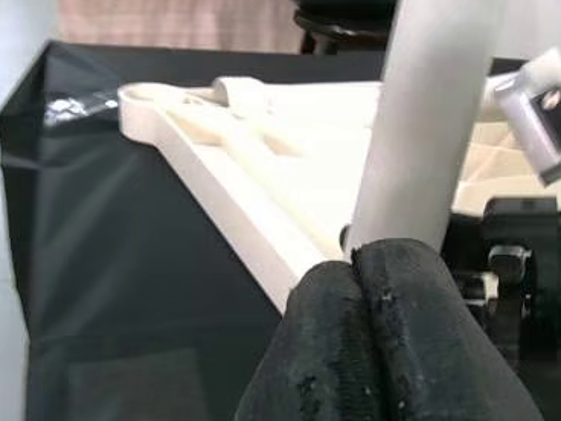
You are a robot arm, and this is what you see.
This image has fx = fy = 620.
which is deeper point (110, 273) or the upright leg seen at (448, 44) point (110, 273)
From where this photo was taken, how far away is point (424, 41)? roughly 18.6 centimeters
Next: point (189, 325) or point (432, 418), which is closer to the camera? point (432, 418)
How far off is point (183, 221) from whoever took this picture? roughly 37.9 centimeters
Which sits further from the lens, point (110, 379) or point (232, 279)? point (232, 279)
